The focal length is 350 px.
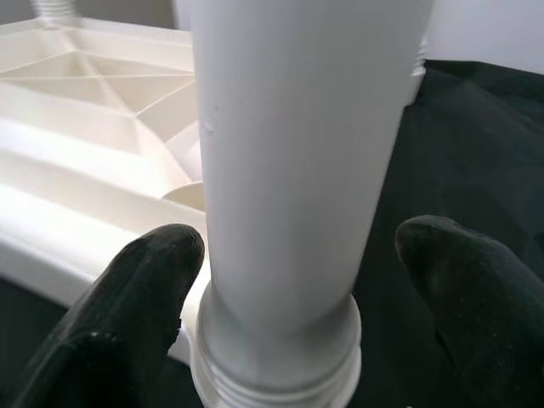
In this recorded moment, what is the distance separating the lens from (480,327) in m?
0.065

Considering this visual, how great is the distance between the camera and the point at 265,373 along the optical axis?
8.3 centimetres

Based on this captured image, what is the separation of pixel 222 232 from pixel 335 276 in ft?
0.088

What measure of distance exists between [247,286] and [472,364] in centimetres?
4.7

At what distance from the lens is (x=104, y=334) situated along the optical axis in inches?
2.22

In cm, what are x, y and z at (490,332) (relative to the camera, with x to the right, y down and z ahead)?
(4.0, 2.4, 6.3)

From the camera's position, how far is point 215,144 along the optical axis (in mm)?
64

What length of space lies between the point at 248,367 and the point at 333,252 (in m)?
0.038

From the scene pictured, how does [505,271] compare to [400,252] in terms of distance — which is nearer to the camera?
[505,271]

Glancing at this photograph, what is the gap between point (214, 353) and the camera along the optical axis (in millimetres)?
91

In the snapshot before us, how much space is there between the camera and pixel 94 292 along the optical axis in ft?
0.208

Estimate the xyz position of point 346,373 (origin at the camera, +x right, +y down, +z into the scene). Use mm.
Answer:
(20, 47, 94)

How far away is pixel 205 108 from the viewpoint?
65 millimetres

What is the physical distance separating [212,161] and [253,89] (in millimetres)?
16

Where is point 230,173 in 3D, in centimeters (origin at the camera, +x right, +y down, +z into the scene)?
(-0.7, -0.5, 6.3)

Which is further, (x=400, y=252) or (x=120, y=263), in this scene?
(x=400, y=252)

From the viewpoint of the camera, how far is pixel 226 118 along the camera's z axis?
6.2cm

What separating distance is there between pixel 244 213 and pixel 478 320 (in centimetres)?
4.9

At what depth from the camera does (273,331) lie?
0.264 feet

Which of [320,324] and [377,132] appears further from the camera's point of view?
[320,324]

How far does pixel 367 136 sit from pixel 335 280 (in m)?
0.034
